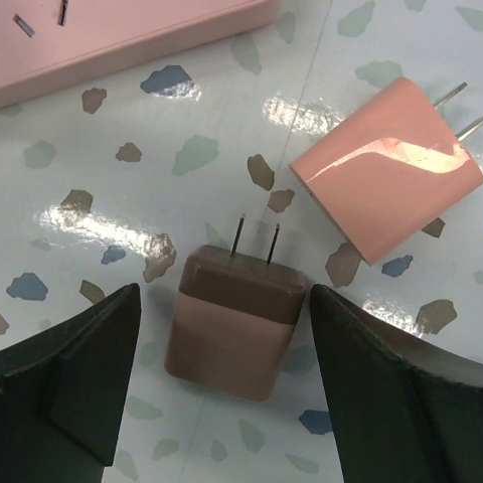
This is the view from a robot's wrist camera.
The pink power strip is the target; the vertical direction the plug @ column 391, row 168 needs to travel in the image is up.
The horizontal direction the plug must move in the image to reach the pink power strip is left.
